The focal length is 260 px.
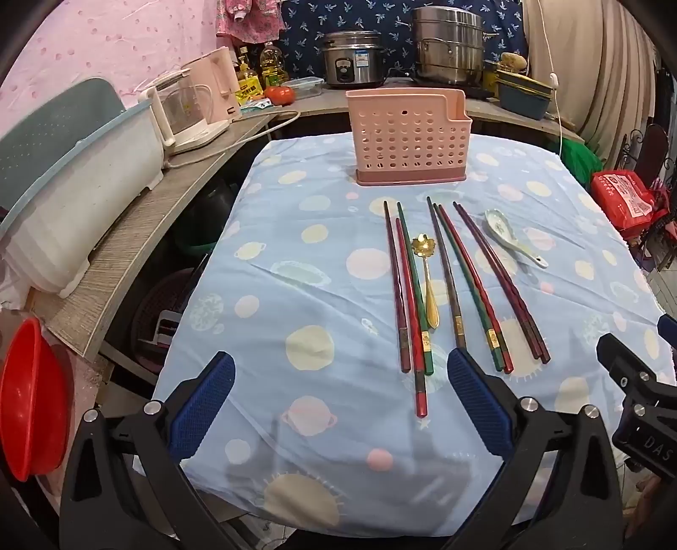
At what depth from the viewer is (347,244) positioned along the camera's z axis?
30.7 centimetres

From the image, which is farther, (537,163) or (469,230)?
(537,163)

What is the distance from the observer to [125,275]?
0.245 metres

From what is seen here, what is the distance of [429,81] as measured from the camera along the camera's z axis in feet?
2.371

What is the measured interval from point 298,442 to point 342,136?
0.598 metres

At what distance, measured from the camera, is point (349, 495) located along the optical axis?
0.140 meters

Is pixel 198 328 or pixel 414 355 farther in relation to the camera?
pixel 198 328

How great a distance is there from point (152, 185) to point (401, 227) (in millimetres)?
475

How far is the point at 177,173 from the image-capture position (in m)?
0.424

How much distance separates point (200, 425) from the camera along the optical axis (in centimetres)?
7.2

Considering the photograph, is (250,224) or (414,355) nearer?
(414,355)

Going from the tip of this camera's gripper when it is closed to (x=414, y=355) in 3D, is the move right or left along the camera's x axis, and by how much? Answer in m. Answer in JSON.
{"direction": "right", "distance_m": 0.064}

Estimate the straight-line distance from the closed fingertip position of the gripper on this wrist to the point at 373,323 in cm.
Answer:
11.1

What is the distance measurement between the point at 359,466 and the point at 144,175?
0.545m

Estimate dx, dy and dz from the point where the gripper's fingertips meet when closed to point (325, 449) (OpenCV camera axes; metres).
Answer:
(-0.010, 0.100, 0.037)

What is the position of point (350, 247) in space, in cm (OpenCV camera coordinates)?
(1.4, -3.1, 30.4)

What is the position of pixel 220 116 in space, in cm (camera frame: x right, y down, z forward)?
(-33.9, -45.3, 58.7)

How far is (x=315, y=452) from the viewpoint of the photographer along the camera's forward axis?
166 mm

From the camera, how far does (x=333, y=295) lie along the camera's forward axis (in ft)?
0.861

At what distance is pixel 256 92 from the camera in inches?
30.47

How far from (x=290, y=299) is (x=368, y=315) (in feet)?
0.271

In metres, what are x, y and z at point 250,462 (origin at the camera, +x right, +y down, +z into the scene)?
(-0.072, 0.153, 0.162)

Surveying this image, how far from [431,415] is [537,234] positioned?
0.277 m

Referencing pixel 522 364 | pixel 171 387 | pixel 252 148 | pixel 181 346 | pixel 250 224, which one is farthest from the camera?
pixel 252 148

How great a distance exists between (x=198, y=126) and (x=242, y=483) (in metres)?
0.710

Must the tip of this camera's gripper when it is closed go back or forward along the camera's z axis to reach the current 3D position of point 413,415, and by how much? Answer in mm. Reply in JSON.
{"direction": "forward", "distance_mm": 46}

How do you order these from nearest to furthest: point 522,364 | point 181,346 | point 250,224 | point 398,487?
point 398,487 < point 522,364 < point 181,346 < point 250,224
